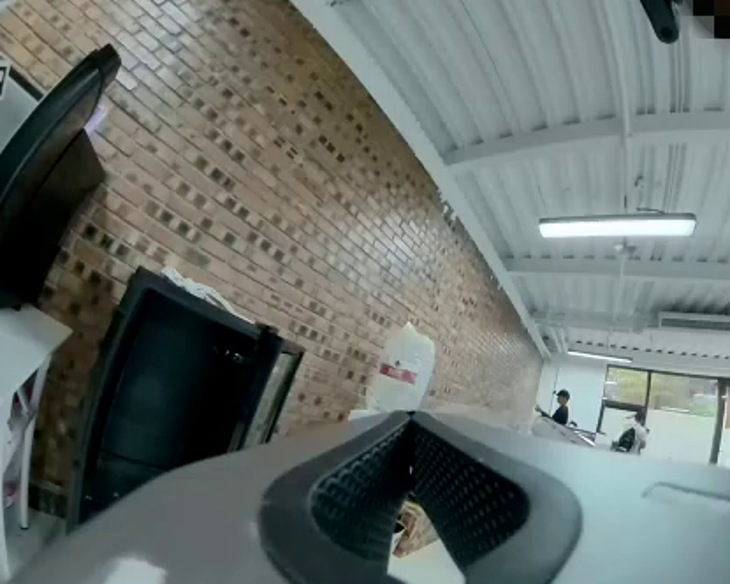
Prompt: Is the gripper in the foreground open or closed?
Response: The gripper appears to be closed, with its fingertips meeting.

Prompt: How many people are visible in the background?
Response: Two people

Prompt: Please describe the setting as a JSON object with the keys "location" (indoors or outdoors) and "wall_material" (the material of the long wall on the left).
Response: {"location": "indoors", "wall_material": "brick"}

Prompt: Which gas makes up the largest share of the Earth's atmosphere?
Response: Nitrogen makes up the largest share of the Earth's atmosphere.

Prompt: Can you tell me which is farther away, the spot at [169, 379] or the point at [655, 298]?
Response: The point at [655, 298]

